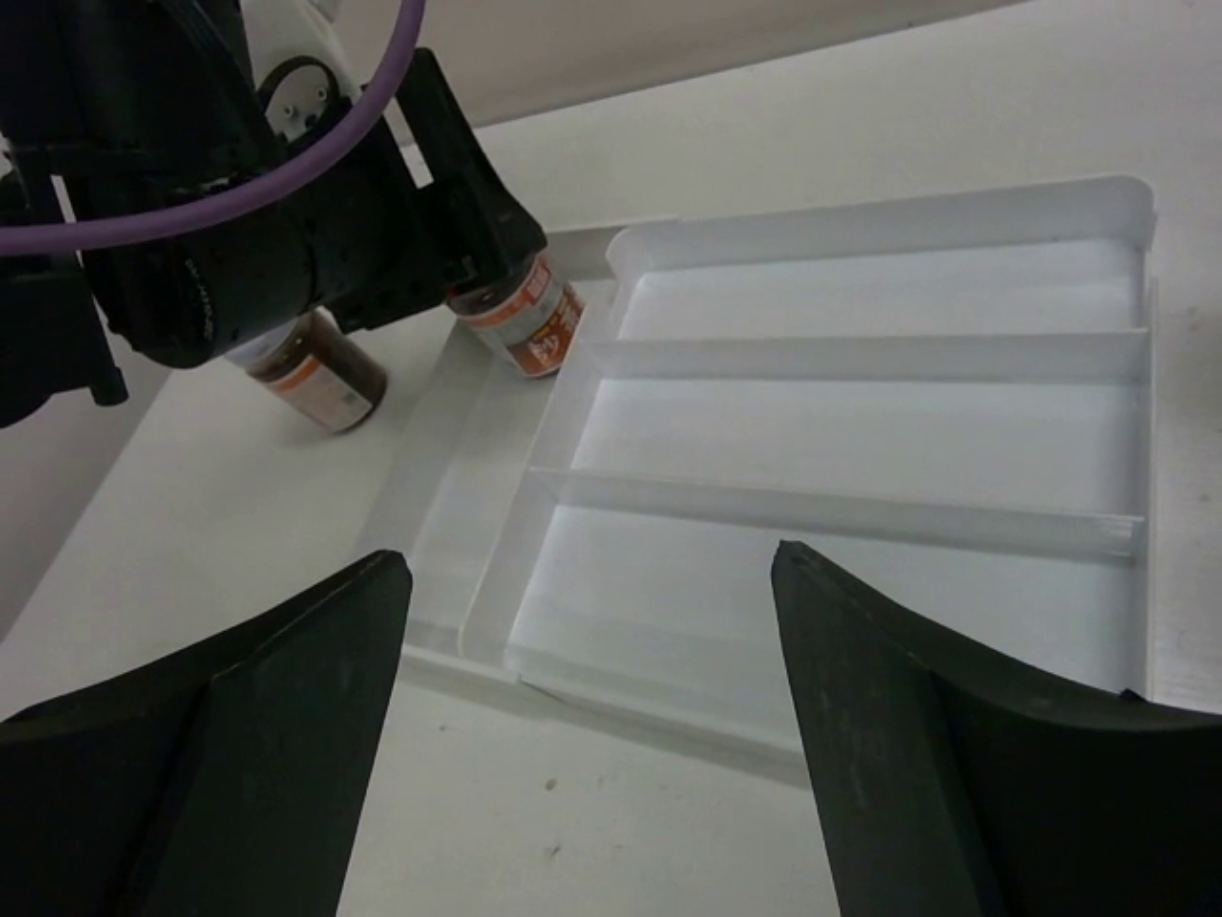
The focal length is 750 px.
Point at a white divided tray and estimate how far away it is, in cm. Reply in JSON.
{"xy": [902, 386], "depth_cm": 35.1}
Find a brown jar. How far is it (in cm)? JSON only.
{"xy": [302, 362], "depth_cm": 47.4}
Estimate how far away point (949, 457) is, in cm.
32.4
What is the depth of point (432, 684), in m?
0.387
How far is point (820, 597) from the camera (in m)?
0.116
